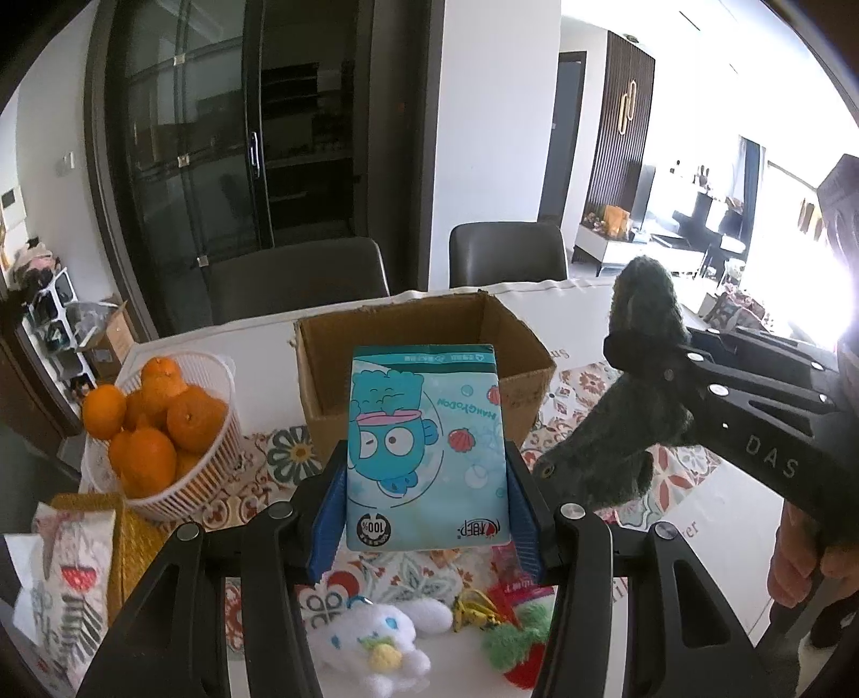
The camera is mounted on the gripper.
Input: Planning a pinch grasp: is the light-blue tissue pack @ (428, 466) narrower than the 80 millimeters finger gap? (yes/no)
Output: yes
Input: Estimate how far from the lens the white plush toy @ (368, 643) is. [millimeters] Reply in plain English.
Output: The camera sees the white plush toy @ (368, 643) at a depth of 185 millimeters.
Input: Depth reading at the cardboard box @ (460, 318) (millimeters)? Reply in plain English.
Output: The camera sees the cardboard box @ (460, 318) at a depth of 401 millimeters.
